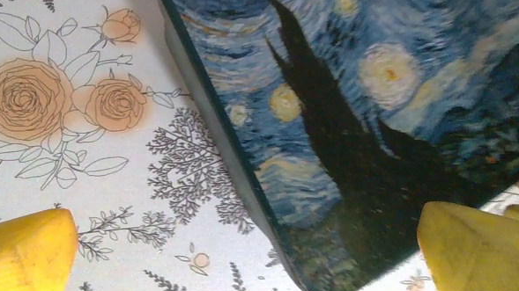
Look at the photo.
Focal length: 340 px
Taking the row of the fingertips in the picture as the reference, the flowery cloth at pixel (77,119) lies above it.
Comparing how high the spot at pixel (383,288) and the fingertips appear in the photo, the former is lower.
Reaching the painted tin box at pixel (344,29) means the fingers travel 3.4 cm to the right, 4.2 cm up and 4.6 cm forward.
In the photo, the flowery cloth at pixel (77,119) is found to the left of the gripper.
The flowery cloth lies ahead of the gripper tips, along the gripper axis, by 7.6 cm.
